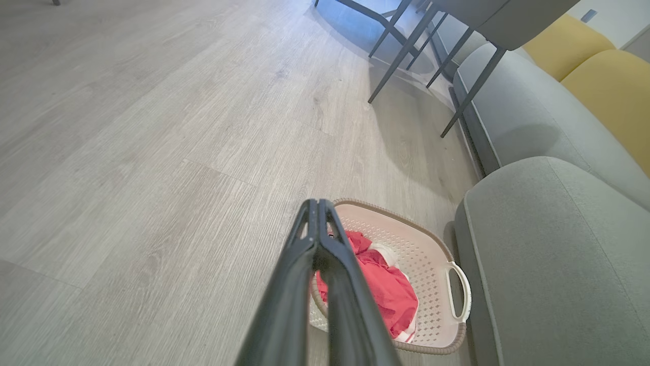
1. the camera and the point at 150,224 more than 30 cm apart?
Yes.
2. So how far away from us is the point at 448,321 in this picture?
42.8 cm.
3. please estimate depth for the point at 251,51
95.4 cm.
